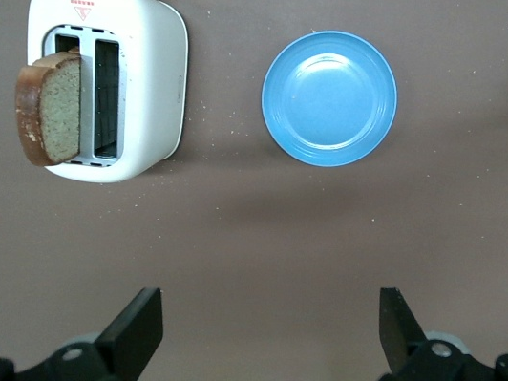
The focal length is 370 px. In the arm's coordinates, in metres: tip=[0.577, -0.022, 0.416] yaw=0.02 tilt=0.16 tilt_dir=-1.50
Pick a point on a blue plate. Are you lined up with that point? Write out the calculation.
Blue plate: at (328, 89)
Going straight down, the gripper lands at: (285, 129)
Error right in the picture ≈ 0.066 m
Error up in the picture ≈ 0.060 m
Picture right, in the arm's axes = (cos(yaw), sin(yaw)) = (cos(0.02), sin(0.02)) = (1.000, 0.020)
Picture up, in the arm's axes = (-sin(yaw), cos(yaw)) = (-0.020, 1.000)
Move = error right × picture right + error up × picture up = 0.066 × (1.000, 0.020) + 0.060 × (-0.020, 1.000) = (0.065, 0.061) m
Target = tip + move = (0.577, -0.022) + (0.065, 0.061) = (0.642, 0.039) m
Distance to move = √(0.065² + 0.061²) = 0.089 m
Lined up (within 0.02 m)? 0.089 ≥ 0.02, so no
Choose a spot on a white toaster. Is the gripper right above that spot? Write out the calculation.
White toaster: at (130, 36)
Going straight down, the gripper lands at: (285, 129)
Error right in the picture ≈ -0.158 m
Error up in the picture ≈ 0.130 m
Picture right, in the arm's axes = (cos(yaw), sin(yaw)) = (cos(0.02), sin(0.02)) = (1.000, 0.020)
Picture up, in the arm's axes = (-sin(yaw), cos(yaw)) = (-0.020, 1.000)
Move = error right × picture right + error up × picture up = -0.158 × (1.000, 0.020) + 0.130 × (-0.020, 1.000) = (-0.161, 0.127) m
Target = tip + move = (0.577, -0.022) + (-0.161, 0.127) = (0.416, 0.105) m
Distance to move = √((-0.161)² + 0.127²) = 0.205 m
Lined up (within 0.02 m)? 0.205 ≥ 0.02, so no
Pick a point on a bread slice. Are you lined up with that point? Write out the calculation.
Bread slice: at (47, 84)
Going straight down, the gripper lands at: (285, 129)
Error right in the picture ≈ -0.214 m
Error up in the picture ≈ 0.086 m
Picture right, in the arm's axes = (cos(yaw), sin(yaw)) = (cos(0.02), sin(0.02)) = (1.000, 0.020)
Picture up, in the arm's axes = (-sin(yaw), cos(yaw)) = (-0.020, 1.000)
Move = error right × picture right + error up × picture up = -0.214 × (1.000, 0.020) + 0.086 × (-0.020, 1.000) = (-0.216, 0.082) m
Target = tip + move = (0.577, -0.022) + (-0.216, 0.082) = (0.361, 0.060) m
Distance to move = √((-0.216)² + 0.082²) = 0.231 m
Lined up (within 0.02 m)? 0.231 ≥ 0.02, so no
